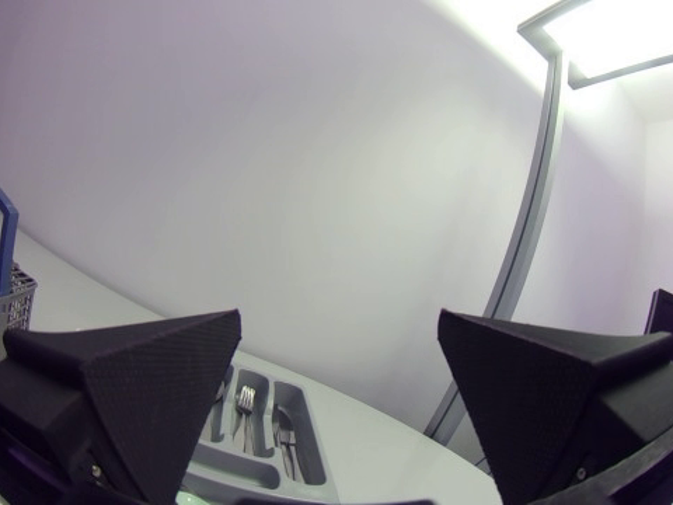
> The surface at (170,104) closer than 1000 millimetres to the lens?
Yep.
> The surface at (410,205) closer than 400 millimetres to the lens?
Nope.
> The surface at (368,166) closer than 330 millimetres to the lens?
Nope.
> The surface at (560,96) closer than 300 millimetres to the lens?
Nope.
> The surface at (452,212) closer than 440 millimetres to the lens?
Nope.
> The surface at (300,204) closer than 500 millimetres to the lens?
Nope.
